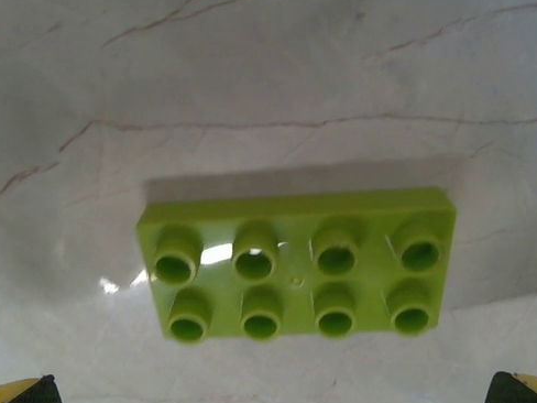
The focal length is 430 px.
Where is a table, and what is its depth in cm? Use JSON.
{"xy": [249, 69], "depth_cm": 8.0}
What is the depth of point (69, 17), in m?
0.076
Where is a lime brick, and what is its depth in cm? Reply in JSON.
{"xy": [298, 262], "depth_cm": 9.0}
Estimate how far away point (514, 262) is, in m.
0.100
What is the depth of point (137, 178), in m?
0.092
